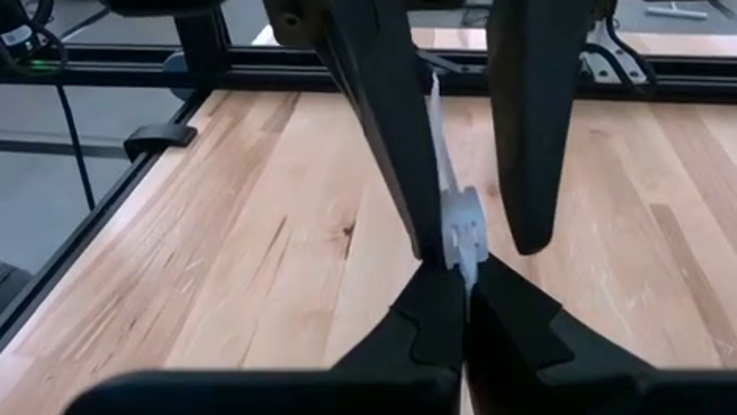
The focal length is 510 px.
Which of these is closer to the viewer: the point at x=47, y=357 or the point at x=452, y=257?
point at x=452, y=257
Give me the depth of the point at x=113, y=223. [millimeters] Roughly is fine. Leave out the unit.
390
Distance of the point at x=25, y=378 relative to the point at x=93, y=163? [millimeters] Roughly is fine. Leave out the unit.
1745
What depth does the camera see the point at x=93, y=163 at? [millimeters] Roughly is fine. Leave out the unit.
1839
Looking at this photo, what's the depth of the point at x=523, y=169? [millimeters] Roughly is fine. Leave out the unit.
88
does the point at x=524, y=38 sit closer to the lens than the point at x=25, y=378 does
yes
